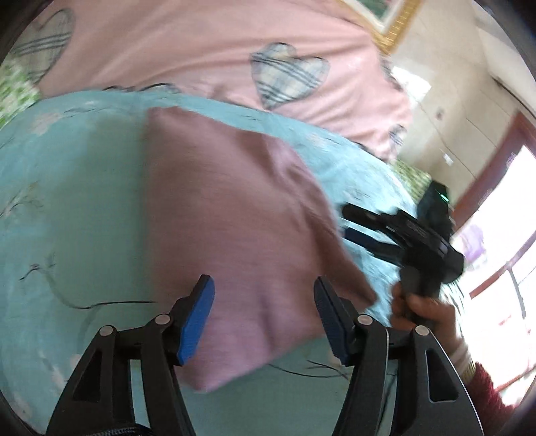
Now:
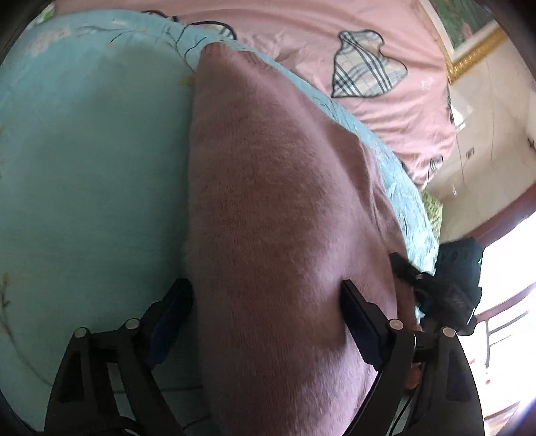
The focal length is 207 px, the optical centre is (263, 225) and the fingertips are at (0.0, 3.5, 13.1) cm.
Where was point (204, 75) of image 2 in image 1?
[151, 132]
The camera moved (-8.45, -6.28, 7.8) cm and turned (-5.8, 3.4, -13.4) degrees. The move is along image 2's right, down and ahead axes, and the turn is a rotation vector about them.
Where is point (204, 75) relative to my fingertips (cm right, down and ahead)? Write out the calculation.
Match in image 1: (151, 132)
Lens distortion: too large to triangulate
Estimated depth ~ 12.7 cm
Right of the camera ~ -4.7 cm
Down from the camera ~ -11.8 cm
Offset = (right, down, depth) - fingertips = (-4.7, -11.8, 12.7) - (0.0, 3.5, 13.1) = (-4.7, -15.3, -0.4) cm
If I closed now, would that point be between the fingertips? no
